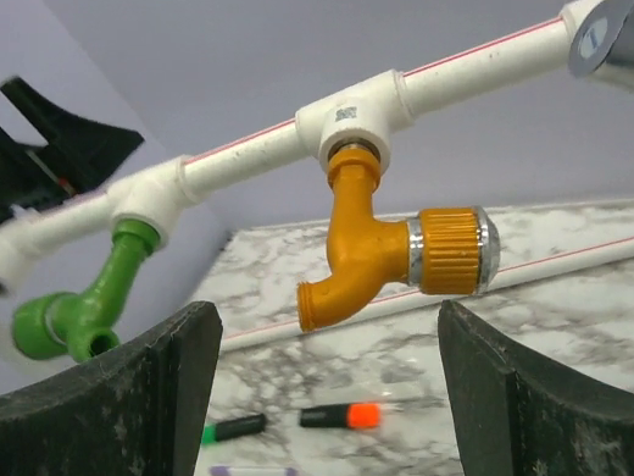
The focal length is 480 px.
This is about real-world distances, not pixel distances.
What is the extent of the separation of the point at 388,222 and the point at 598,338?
0.43 metres

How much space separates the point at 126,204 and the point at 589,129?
556 mm

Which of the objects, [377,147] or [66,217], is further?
[66,217]

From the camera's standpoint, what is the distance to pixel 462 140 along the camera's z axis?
2.219 feet

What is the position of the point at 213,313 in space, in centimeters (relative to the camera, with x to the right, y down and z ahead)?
(-3.1, 2.3, 14.5)

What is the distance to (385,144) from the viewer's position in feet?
0.79

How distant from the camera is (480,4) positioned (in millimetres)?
537

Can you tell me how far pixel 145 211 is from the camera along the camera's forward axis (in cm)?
30.0

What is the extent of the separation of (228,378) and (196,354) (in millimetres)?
632

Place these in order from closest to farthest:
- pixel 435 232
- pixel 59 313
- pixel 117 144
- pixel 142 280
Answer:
pixel 435 232, pixel 59 313, pixel 117 144, pixel 142 280

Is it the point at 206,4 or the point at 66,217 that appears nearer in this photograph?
the point at 66,217

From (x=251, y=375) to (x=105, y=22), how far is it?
60.8 centimetres

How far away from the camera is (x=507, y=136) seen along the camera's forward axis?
64.0 centimetres

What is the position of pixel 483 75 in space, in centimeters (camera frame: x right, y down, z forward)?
(8.5, -8.3, 23.9)

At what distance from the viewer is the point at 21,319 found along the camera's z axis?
273 millimetres

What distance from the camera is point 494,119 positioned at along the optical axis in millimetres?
630

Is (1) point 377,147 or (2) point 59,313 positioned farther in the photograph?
(2) point 59,313

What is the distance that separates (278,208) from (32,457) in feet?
2.96

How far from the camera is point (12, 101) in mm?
375

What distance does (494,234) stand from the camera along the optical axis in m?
0.18

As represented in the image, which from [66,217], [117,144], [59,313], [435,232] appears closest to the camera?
[435,232]

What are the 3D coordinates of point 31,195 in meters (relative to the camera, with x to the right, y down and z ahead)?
(-0.237, -0.035, 0.410)

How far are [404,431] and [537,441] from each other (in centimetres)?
50.2
